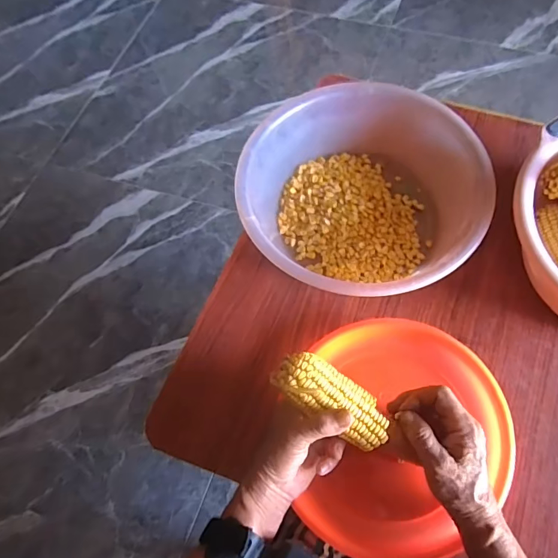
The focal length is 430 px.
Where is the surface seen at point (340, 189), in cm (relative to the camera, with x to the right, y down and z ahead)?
(8.5, -11.4, 56.5)

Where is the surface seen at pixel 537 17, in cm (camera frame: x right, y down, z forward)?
(85.8, -84.9, 139.9)

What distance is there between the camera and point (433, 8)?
1.441 metres

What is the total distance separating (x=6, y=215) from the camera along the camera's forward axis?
1.204 m

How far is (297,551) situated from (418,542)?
11.7 cm

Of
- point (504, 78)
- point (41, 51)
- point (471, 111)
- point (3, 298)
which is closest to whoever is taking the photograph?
point (471, 111)

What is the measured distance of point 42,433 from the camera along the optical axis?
950 millimetres

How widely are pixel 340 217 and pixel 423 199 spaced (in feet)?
0.396

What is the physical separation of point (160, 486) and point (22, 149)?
0.993 metres

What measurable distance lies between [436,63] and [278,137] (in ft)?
3.386

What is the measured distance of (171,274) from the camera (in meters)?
1.113

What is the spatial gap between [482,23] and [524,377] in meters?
1.411

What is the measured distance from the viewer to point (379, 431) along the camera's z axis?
36.8 cm

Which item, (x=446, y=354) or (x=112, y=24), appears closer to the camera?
(x=446, y=354)

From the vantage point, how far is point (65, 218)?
1.199 meters

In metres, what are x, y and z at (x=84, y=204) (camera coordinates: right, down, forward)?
(-0.499, -0.186, 1.213)

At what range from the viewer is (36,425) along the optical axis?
0.957 metres

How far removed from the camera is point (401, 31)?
1413 millimetres

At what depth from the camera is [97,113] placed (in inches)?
52.76

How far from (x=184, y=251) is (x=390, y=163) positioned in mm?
670

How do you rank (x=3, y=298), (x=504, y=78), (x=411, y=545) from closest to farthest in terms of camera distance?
(x=411, y=545) → (x=3, y=298) → (x=504, y=78)

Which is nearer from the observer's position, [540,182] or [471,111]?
[540,182]

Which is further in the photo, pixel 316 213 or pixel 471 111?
pixel 471 111
